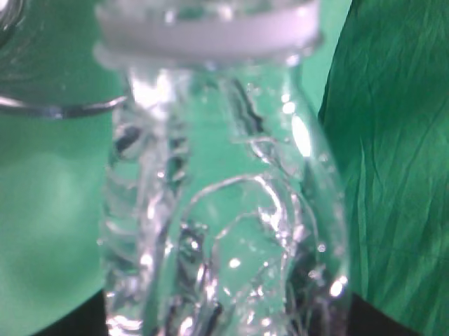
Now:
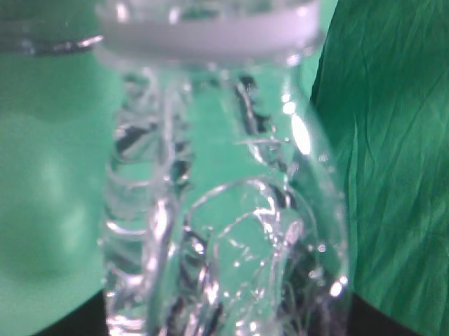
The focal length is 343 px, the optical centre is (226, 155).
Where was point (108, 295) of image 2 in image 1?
on the gripper
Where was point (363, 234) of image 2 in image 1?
[374, 259]
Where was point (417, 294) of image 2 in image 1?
[430, 321]
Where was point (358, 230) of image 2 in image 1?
[368, 255]
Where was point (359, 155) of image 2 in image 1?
[367, 180]
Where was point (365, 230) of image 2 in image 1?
[376, 255]
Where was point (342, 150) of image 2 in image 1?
[350, 175]
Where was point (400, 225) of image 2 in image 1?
[411, 250]
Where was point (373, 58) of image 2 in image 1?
[378, 84]
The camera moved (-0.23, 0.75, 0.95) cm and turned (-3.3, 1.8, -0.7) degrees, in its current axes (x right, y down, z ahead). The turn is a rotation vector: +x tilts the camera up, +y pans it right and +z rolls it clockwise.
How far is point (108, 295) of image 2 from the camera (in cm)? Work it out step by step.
Match in image 1: it moves with the camera, so can't triangulate
Depth: about 7.8 cm
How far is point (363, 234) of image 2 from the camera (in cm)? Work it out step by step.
Match in image 1: (374, 259)
Lens distortion: small
With the camera's turn undone = (374, 259) rotated by (3.3, -1.8, 0.7) degrees = (358, 238)
Shift in x = 358 - 363 = -5 px, too small to triangulate
Depth: about 37.7 cm
